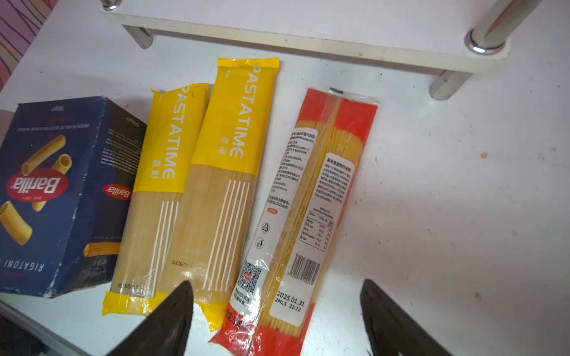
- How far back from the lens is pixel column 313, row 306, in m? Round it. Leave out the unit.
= 0.20
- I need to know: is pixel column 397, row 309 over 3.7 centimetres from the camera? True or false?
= True.
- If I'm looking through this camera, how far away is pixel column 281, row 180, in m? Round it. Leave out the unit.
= 0.22
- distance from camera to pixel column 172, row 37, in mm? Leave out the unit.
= 346
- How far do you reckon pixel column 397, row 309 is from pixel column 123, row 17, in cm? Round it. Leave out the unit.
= 42
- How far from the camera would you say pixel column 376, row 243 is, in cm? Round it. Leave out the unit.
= 21
